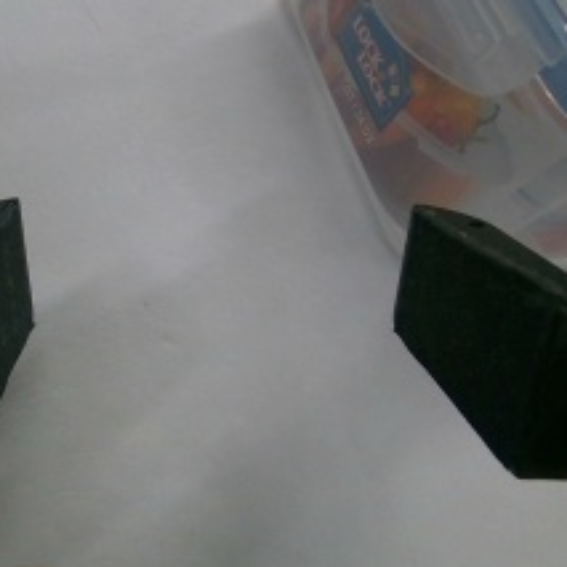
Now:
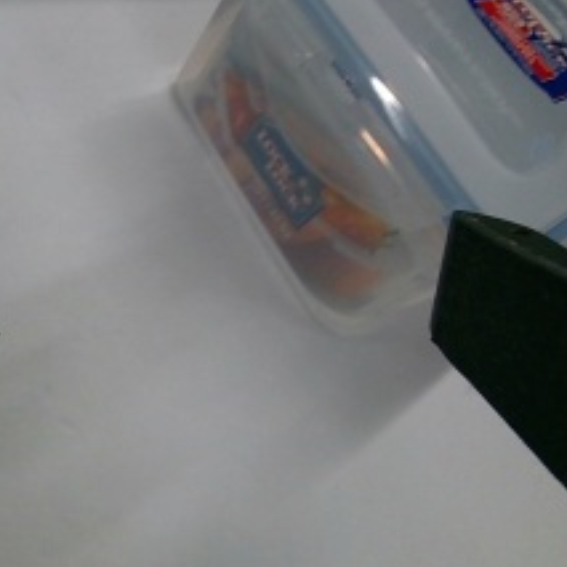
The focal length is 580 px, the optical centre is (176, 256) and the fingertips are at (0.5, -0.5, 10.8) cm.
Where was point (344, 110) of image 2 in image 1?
out of view
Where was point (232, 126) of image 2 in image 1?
[331, 18]
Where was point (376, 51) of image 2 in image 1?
out of view
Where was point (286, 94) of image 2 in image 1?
out of view
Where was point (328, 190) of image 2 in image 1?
[419, 71]
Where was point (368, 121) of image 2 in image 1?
out of view
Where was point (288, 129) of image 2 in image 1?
[385, 4]
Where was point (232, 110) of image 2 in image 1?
out of view
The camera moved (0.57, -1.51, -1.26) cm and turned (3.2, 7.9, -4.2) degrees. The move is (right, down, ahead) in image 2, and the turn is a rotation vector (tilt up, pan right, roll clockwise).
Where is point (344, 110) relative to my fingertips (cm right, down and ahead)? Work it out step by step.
Same point in image 1: out of view, so can't triangulate
Depth by eye: about 15.2 cm
Right of the camera = (x - centre x) * depth / focal length = (344 - 176) * 15.2 / 580 = 4.4 cm
Down from the camera = (y - centre y) * depth / focal length = (110 - 256) * 15.2 / 580 = -3.8 cm
Offset = (right, down, depth) - fingertips = (4.4, -3.8, 15.2) - (0.5, -0.5, 10.8) = (3.9, -3.3, 4.4) cm
Would the fingertips close on that exact spot? no
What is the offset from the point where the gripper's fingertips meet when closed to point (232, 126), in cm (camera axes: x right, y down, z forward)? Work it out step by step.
Same point in image 1: (331, 18)
Lens distortion: small
With the camera's turn undone = (331, 18) rotated by (-3.2, -7.9, 4.2) degrees = (261, 70)
Disparity in y = 70 - 126 = -56 px
Pixels from centre = 70 - 256 = -186 px
Depth = (focal length * move down - pixels from centre * move ahead) / disparity = (580 * (-1.51) - (-186) * (-1.26)) / (-56) = (-875.8 - 234.36) / (-56) = -1110.16 / (-56) = 19.8 cm
Right of the camera = (x - centre x) * depth / focal length = (232 - 176) * 19.8 / 580 = 1.9 cm
Down from the camera = (y - centre y) * depth / focal length = (126 - 256) * 19.8 / 580 = -4.4 cm
Offset = (right, down, depth) - fingertips = (1.9, -4.4, 19.8) - (0.5, -0.5, 10.8) = (1.4, -3.9, 9.0) cm
Would the fingertips close on that exact spot? no
